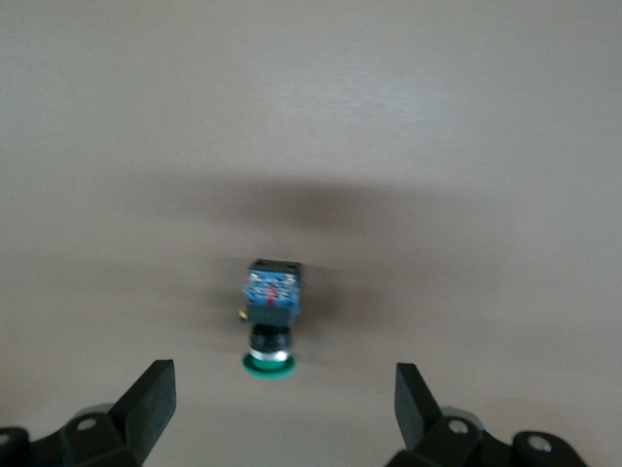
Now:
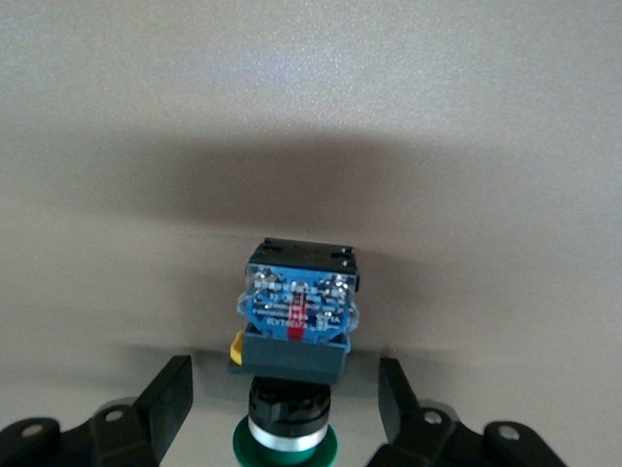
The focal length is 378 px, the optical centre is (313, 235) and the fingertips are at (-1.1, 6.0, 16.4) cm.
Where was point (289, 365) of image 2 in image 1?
[268, 317]
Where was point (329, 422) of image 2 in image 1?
[292, 347]
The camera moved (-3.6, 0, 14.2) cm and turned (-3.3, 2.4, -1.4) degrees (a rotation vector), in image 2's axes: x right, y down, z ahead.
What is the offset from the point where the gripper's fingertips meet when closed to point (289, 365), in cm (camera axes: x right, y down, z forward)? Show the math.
Match in image 1: (268, 317)
Lens distortion: small
With the camera's turn undone = (268, 317) rotated by (3.3, -2.4, 1.4) degrees = (251, 294)
Parallax in y = 294 - 365 = -71 px
Pixels from centre = 294 - 235 = 59 px
Depth = (focal length * move down - pixels from centre * move ahead) / parallax = (378 * 0 - 59 * 14.2) / (-71) = (0 - 837.8) / (-71) = -837.8 / (-71) = 11.8 cm
Right of the camera = (x - centre x) * depth / focal length = (289 - 313) * 11.8 / 378 = -0.7 cm
Down from the camera = (y - centre y) * depth / focal length = (365 - 235) * 11.8 / 378 = 4.1 cm
Offset = (right, down, depth) - fingertips = (-0.7, 4.1, 11.8) - (-1.1, 6.0, 16.4) = (0.4, -1.9, -4.6) cm
Between the fingers? no
